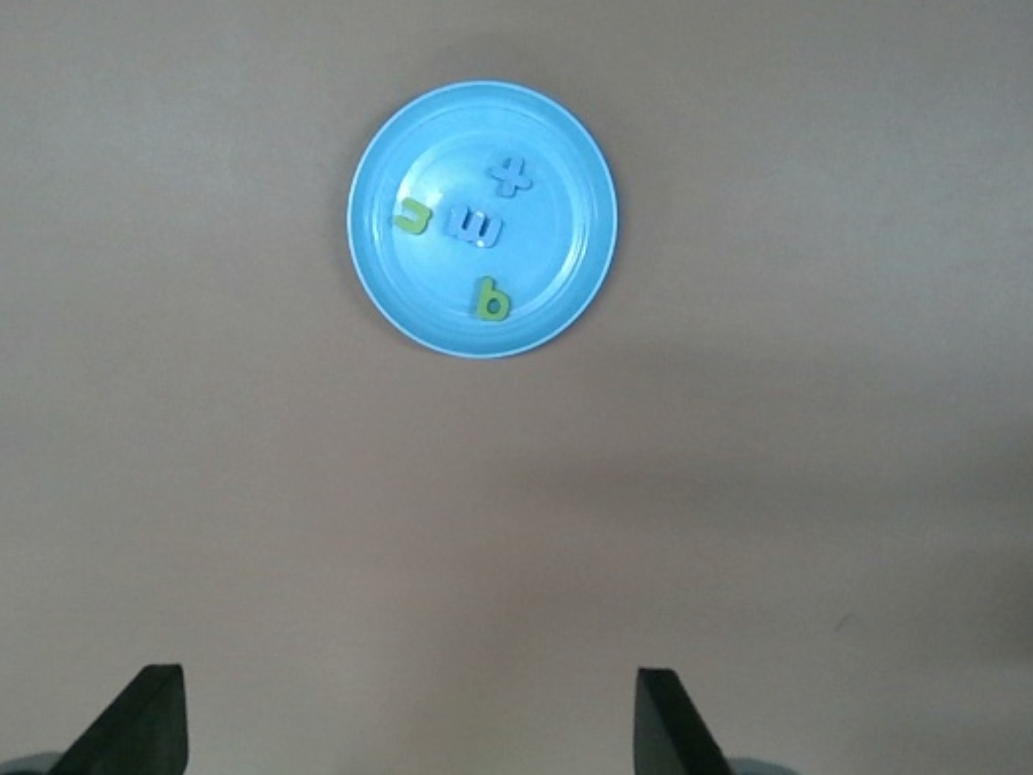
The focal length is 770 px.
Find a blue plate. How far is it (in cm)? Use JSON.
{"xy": [483, 206], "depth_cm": 58.1}
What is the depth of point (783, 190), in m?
0.582
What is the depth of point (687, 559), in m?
0.651
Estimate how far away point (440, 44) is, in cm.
56.2
